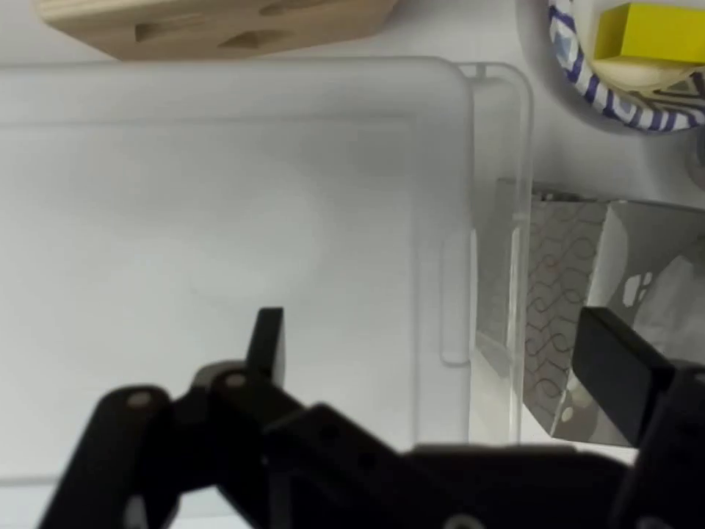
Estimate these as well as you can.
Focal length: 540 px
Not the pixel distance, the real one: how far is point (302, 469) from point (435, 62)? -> It comes to 17.6 cm.
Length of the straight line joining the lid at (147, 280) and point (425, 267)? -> About 11.6 cm.
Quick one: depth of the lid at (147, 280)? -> About 21.9 cm.
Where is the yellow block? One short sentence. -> The yellow block is in the round container with a blue and white patterned rim.
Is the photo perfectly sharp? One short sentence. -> No, it looks somewhat soft and blurry.
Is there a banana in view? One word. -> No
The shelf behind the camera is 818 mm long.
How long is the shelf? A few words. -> 818 mm
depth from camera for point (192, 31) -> Looks like 23.8 cm.
